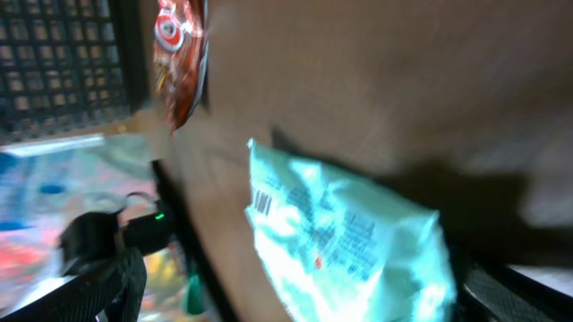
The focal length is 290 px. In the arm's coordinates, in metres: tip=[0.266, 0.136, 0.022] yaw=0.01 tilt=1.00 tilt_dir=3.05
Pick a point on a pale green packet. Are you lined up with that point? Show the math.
Pale green packet: pixel (351, 246)
Spot straight below the gripper: (332, 244)
Gap right in the picture ~ 0.008 m
Gap up in the picture ~ 0.004 m
Picture right, in the arm's axes = (cos(yaw), sin(yaw)) = (cos(0.01), sin(0.01)) = (1.000, 0.010)
Picture up, in the arm's axes = (-sin(yaw), cos(yaw)) = (-0.010, 1.000)
Move = gap right * picture right + gap up * picture up = 0.008 * (1.000, 0.010) + 0.004 * (-0.010, 1.000) = (0.008, 0.004) m
New position = tip + move = (0.266, 0.136) + (0.008, 0.004) = (0.274, 0.140) m
Length of the move = sqrt(0.008**2 + 0.004**2) = 0.009 m
Lined up (within 0.02 m)? 0.009 < 0.02, so yes
